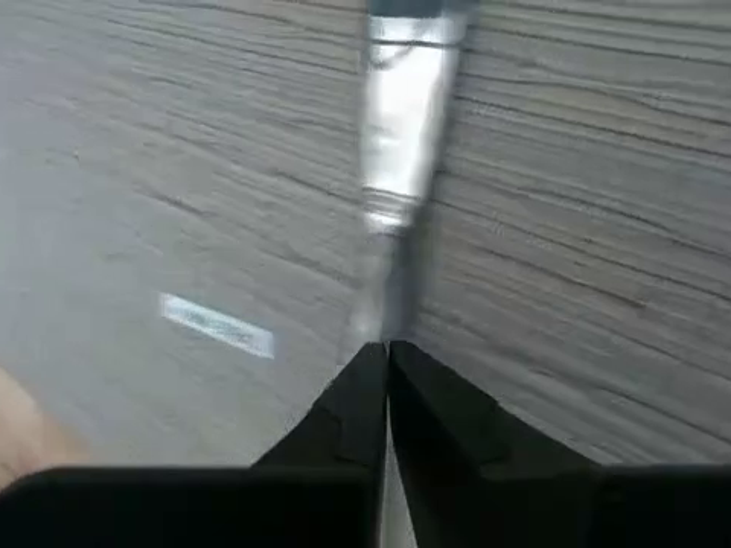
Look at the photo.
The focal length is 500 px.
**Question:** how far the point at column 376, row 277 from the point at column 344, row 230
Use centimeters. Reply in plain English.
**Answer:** From the point at column 376, row 277 to the point at column 344, row 230 it is 1.3cm.

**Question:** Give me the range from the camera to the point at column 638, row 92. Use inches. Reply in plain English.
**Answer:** Seen from the camera, the point at column 638, row 92 lies at a depth of 3.2in.

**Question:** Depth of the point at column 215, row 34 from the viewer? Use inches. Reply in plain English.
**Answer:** From where the picture was taken, the point at column 215, row 34 is about 4.8in away.

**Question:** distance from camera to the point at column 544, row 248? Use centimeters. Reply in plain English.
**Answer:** The camera is separated from the point at column 544, row 248 by 9.4cm.

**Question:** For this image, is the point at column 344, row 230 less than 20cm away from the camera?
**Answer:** yes

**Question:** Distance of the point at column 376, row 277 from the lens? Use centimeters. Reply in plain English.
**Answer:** The range from the camera to the point at column 376, row 277 is 11.4cm.

